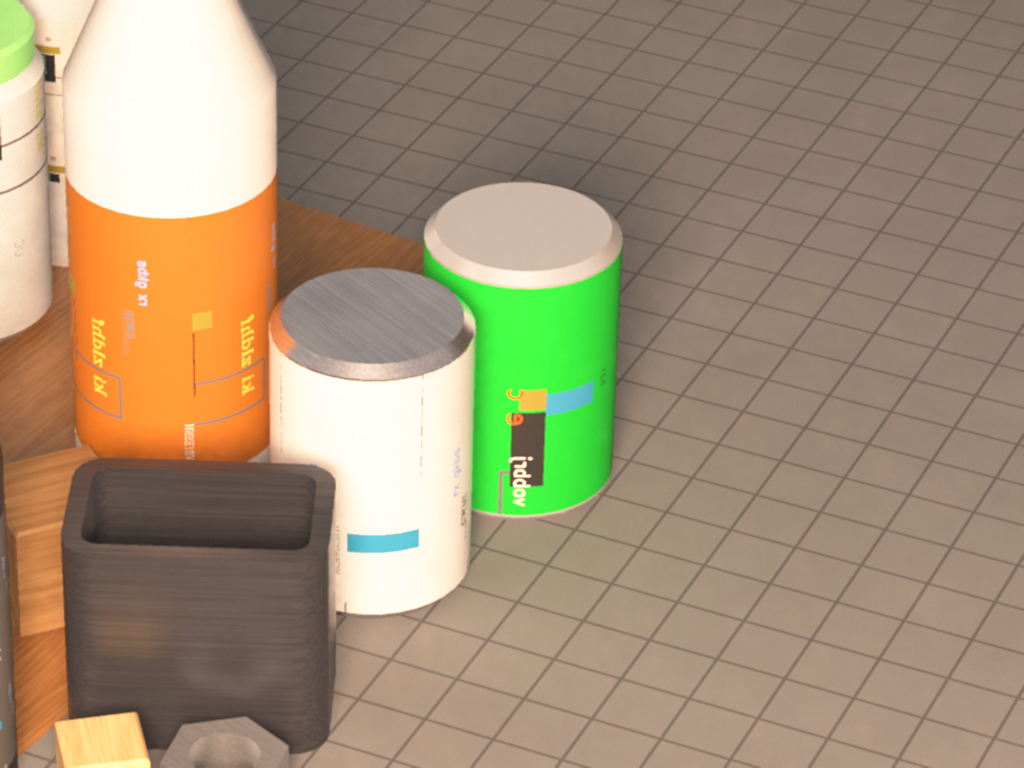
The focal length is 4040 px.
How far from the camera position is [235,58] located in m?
1.411

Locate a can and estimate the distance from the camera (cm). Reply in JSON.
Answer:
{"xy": [535, 340], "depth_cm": 148.8}

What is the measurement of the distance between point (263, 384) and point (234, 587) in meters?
0.131

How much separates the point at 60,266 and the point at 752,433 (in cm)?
30.6

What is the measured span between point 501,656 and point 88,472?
168mm

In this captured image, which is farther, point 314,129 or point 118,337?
point 314,129

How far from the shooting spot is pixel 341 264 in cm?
169.2

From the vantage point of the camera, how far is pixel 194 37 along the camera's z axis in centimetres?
140.1

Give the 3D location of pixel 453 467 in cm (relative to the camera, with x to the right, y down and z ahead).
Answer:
(-2.1, 3.0, 145.8)

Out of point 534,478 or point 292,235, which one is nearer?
point 534,478

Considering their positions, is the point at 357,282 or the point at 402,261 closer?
the point at 357,282

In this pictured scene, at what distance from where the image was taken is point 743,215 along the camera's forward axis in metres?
1.736

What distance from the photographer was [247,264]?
1.448 metres

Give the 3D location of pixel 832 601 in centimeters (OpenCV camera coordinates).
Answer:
(11.9, 8.0, 149.6)

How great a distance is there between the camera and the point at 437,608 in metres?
1.486

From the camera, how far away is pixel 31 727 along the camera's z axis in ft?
4.655

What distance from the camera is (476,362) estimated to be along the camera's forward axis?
1.498 meters

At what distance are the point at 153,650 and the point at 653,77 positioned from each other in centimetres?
54.1
